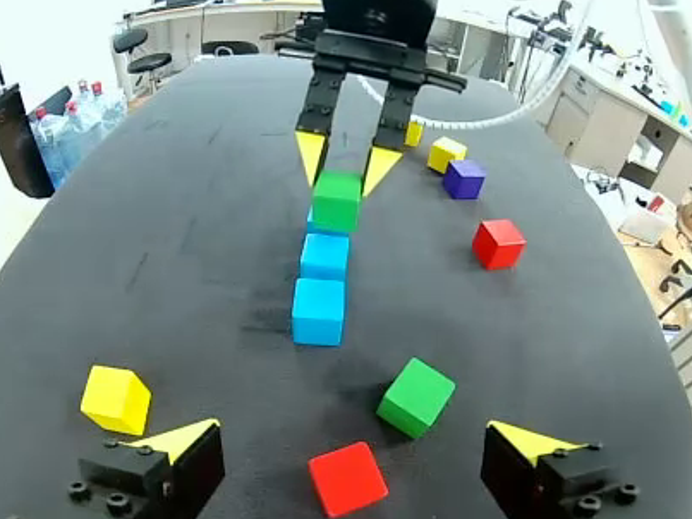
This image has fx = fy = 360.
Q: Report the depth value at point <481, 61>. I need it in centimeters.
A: 254.1
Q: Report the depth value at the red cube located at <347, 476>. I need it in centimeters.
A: 14.5
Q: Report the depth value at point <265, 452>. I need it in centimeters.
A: 17.5
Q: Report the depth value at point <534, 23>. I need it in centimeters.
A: 181.5
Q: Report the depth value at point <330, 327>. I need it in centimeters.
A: 21.3
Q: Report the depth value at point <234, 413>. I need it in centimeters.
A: 18.9
